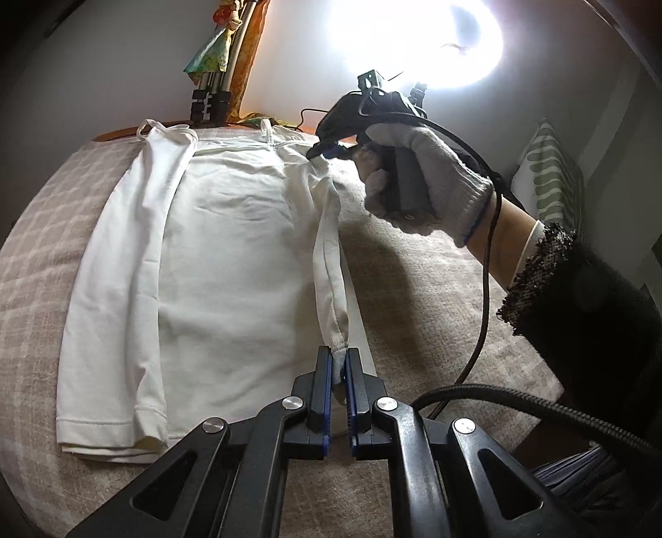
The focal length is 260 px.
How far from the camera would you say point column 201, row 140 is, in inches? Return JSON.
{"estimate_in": 12.3}
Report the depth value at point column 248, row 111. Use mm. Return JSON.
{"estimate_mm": 412}
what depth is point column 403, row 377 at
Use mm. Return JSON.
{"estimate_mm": 169}
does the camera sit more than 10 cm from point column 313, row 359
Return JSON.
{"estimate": true}
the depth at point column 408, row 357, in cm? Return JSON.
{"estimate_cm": 18.1}
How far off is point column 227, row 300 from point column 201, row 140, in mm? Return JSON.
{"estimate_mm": 316}
